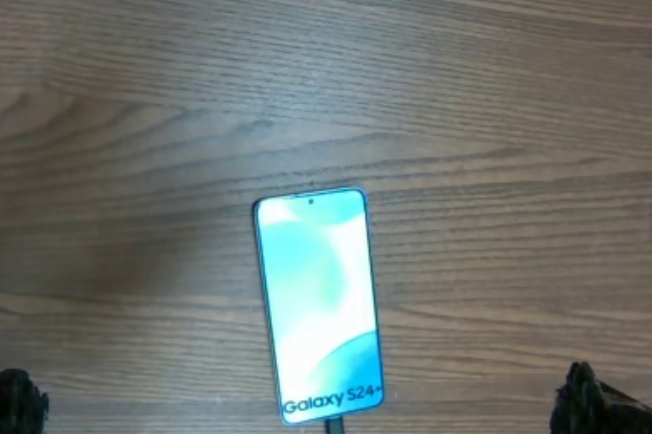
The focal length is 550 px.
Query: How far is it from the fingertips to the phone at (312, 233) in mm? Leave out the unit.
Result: 267
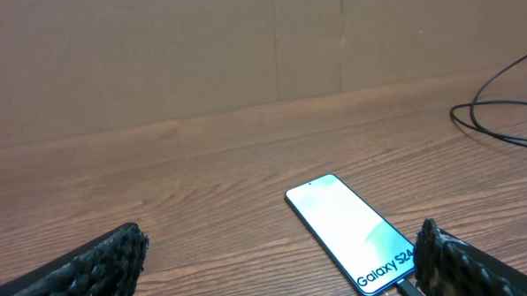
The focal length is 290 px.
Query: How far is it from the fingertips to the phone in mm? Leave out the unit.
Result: 226
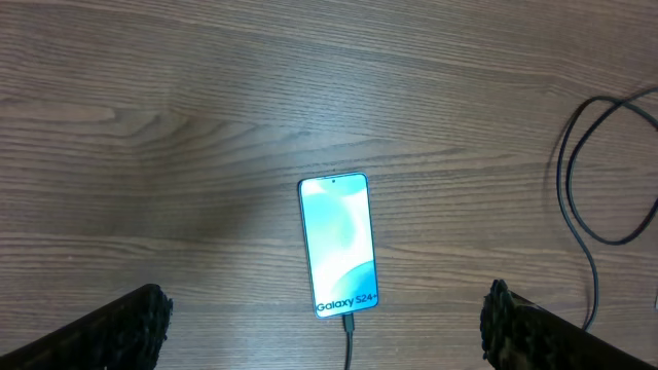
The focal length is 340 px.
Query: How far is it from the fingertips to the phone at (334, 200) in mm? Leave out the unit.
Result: 267
